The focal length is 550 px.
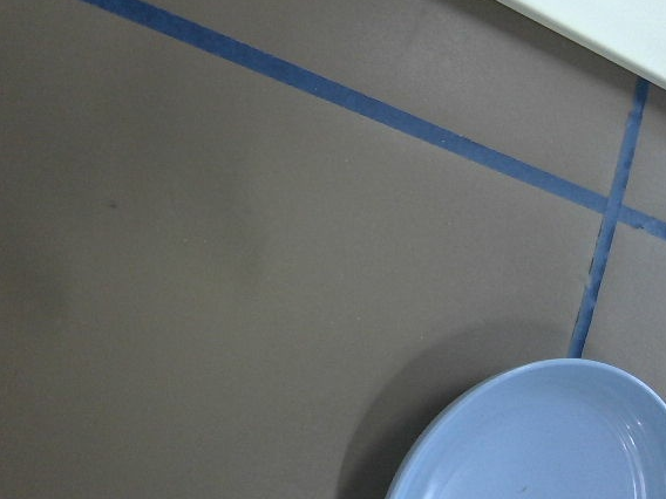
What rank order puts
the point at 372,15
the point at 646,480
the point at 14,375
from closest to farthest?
the point at 14,375, the point at 372,15, the point at 646,480

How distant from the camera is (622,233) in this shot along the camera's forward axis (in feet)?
1.046

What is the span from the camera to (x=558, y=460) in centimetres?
30.2

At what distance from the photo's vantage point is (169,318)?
238 millimetres

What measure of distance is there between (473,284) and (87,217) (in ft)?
0.621

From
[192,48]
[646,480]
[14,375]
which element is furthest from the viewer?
[646,480]

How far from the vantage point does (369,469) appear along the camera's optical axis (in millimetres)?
269

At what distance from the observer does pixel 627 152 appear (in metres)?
0.319

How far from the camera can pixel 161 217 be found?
23.7 centimetres

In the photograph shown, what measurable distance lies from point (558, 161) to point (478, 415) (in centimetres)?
14.4

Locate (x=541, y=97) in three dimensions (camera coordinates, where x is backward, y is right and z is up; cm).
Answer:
(-29.9, 11.2, 8.2)

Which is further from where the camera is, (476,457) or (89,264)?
(476,457)

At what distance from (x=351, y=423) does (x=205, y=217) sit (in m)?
0.122

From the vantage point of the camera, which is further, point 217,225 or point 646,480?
point 646,480

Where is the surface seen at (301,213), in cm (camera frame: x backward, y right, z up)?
(-25.7, -1.5, 1.7)

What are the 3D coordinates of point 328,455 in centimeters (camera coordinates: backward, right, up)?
(-26.3, -0.2, -10.0)

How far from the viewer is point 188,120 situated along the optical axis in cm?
24.0

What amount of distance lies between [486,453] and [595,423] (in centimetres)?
7.1

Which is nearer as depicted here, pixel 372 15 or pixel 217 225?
pixel 217 225

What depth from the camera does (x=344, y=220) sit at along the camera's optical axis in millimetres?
264

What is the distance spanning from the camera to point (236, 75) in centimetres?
24.6

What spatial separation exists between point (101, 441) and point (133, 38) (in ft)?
0.569

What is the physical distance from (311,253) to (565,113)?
16.4cm
